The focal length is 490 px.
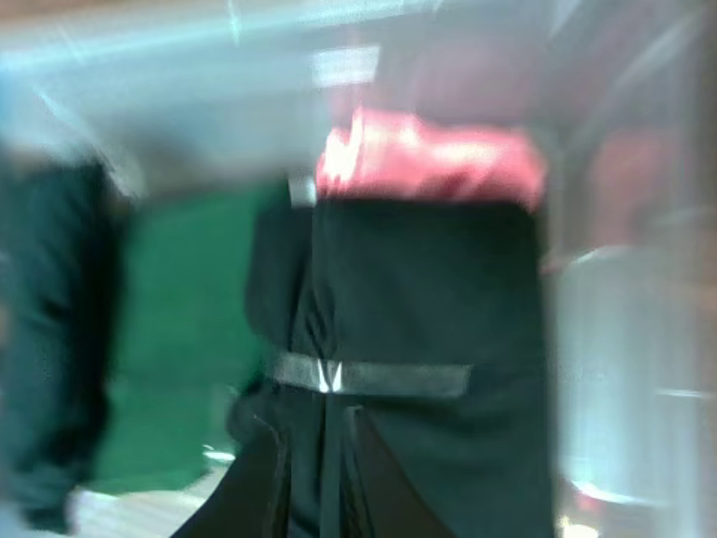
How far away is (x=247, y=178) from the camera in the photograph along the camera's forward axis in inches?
12.12

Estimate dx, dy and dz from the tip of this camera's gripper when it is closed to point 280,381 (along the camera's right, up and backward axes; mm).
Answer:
(-26, -15, -116)

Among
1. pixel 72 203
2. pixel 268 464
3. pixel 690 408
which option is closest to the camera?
pixel 268 464

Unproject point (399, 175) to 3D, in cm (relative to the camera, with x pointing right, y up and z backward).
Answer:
(1.9, 4.5, -23.6)

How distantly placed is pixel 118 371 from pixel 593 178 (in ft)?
0.887

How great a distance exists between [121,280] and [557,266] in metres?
0.232

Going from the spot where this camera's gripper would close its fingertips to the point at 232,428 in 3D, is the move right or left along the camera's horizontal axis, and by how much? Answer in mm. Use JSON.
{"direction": "left", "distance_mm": 50}

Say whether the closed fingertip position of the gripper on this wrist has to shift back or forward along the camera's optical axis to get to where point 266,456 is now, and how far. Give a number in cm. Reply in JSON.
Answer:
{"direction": "back", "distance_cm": 2.0}

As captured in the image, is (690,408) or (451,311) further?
(690,408)

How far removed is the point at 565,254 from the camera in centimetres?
27.1

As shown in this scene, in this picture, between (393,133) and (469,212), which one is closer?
(469,212)

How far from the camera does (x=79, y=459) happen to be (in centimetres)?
23.2

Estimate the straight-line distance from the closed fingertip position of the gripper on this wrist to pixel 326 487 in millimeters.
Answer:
118

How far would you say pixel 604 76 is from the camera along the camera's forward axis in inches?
10.75

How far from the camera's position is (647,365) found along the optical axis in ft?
0.852

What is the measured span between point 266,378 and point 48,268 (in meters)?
0.115

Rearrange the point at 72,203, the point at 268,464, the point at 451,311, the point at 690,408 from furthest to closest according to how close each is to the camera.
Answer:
the point at 690,408 > the point at 72,203 > the point at 451,311 > the point at 268,464

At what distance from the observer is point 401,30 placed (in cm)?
29.8

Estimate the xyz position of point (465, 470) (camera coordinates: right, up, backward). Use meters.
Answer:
(0.041, -0.078, -0.193)

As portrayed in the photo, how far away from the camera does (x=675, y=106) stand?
0.265 m

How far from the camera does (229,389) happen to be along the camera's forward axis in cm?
22.4

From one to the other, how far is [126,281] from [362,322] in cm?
13.0

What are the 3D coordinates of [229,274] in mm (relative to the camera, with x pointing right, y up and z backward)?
(-62, -3, -229)

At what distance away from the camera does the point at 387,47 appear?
299mm

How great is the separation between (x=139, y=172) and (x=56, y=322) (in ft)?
0.466

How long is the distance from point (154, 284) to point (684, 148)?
0.282 metres
